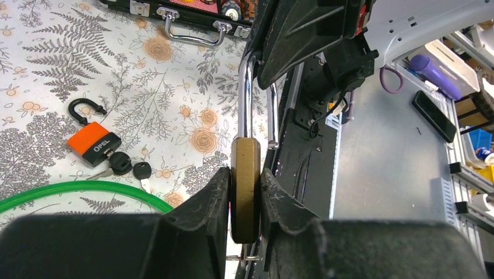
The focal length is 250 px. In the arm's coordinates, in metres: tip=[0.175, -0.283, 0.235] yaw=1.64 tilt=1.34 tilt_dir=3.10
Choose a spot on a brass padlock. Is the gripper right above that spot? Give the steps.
Brass padlock: pixel (245, 192)
Where the gripper would land: (244, 173)
Offset right in the image ≈ -0.010 m
Offset up in the image ≈ -0.018 m
Image right, in the arm's axes = (cos(yaw), sin(yaw)) = (cos(1.64), sin(1.64)) = (-0.069, 0.998)
Image up, in the arm's axes = (-sin(yaw), cos(yaw)) = (-0.998, -0.069)
Move = offset right × image right + offset up × image up = -0.010 × (-0.069, 0.998) + (-0.018) × (-0.998, -0.069) = (0.019, -0.009) m
New position = tip + move = (0.175, -0.283) + (0.019, -0.009) = (0.194, -0.292) m
Length of the move = √(0.019² + (-0.009)²) = 0.021 m
Lined up (within 0.02 m)? 0.021 ≥ 0.02, so no
